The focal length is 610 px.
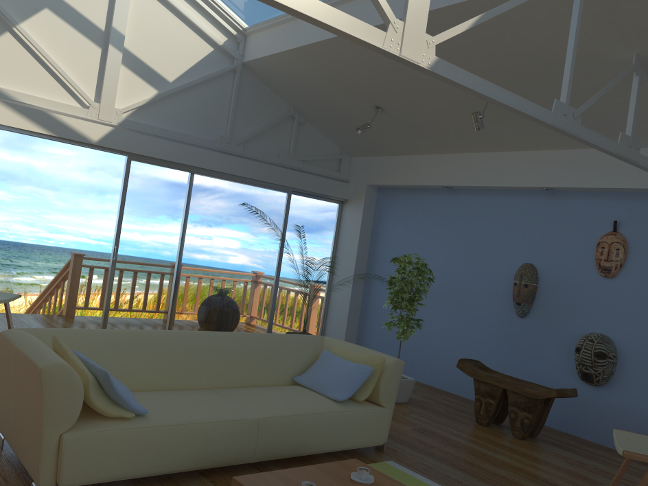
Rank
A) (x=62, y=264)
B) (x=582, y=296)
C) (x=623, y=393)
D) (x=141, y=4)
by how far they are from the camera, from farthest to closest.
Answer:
(x=62, y=264)
(x=141, y=4)
(x=582, y=296)
(x=623, y=393)

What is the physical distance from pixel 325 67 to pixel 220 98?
1302 millimetres

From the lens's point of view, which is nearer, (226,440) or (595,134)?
(226,440)

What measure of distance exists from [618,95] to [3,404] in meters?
4.66

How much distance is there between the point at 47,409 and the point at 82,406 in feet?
1.26

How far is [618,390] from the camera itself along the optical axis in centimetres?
523

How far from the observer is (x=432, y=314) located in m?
6.84

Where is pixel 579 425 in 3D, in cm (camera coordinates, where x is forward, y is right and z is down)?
(545, 226, 162)

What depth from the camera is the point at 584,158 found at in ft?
18.0

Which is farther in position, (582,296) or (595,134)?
(582,296)

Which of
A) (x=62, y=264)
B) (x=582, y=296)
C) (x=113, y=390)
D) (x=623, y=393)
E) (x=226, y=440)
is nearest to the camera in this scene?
(x=113, y=390)

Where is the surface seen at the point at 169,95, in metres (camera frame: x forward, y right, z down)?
(6.28, -1.60, -1.54)

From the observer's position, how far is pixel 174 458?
10.2 feet

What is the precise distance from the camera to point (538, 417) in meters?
5.14

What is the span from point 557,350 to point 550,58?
2665mm

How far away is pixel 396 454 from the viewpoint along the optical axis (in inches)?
166

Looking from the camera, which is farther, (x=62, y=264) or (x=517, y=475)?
(x=62, y=264)

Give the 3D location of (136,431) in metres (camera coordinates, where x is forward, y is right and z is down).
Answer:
(3.00, -0.93, 0.93)

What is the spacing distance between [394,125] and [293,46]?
54.6 inches

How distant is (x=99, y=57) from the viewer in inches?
228

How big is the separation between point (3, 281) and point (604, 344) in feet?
34.2

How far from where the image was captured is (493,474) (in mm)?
4090

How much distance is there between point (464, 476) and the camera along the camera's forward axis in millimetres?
3968
